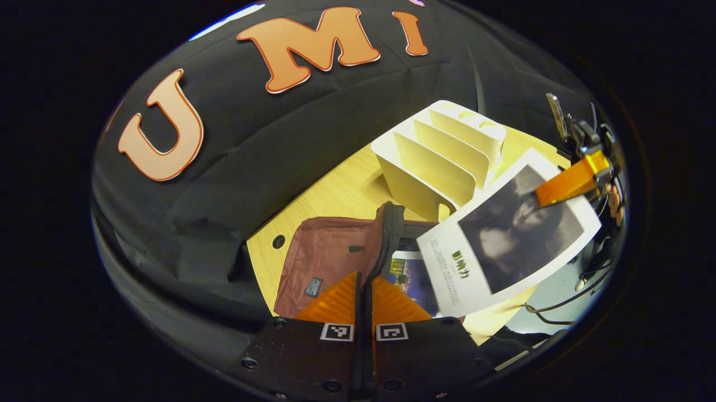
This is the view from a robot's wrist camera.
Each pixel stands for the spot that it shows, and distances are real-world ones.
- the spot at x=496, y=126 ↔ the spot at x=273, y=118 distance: 24.9 inches
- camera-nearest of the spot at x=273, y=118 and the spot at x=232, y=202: the spot at x=273, y=118
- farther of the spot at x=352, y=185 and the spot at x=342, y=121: the spot at x=352, y=185
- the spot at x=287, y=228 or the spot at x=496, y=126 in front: the spot at x=496, y=126
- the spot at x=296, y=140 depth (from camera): 17.9 inches
